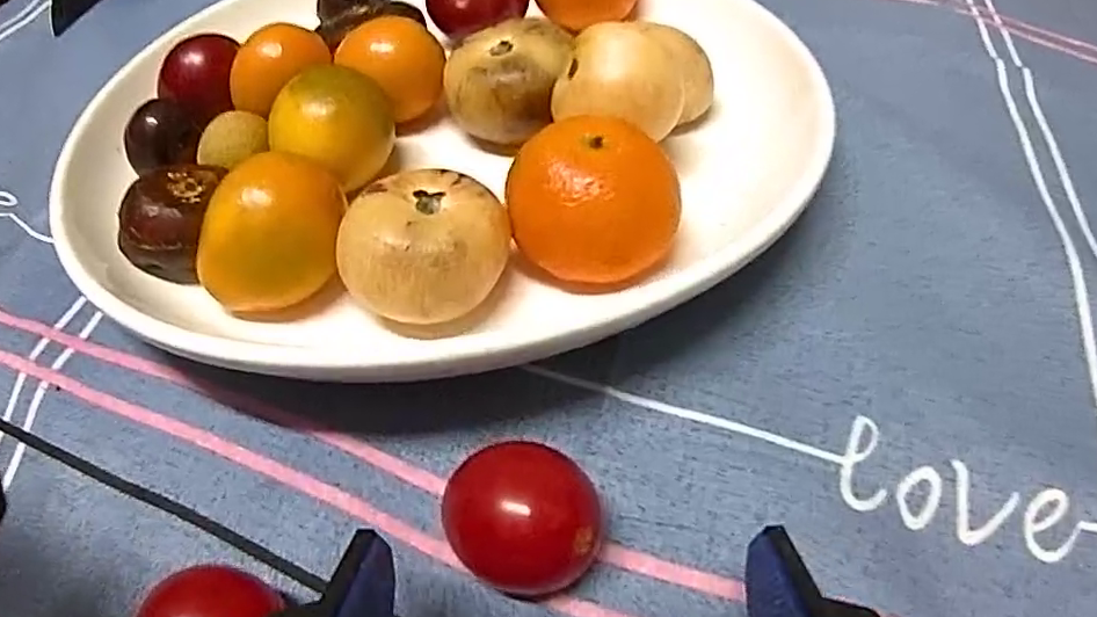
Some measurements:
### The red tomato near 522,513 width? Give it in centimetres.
3.1 cm.

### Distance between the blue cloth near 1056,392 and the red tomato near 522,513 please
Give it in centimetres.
14.6 cm.

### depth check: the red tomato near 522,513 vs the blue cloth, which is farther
The blue cloth.

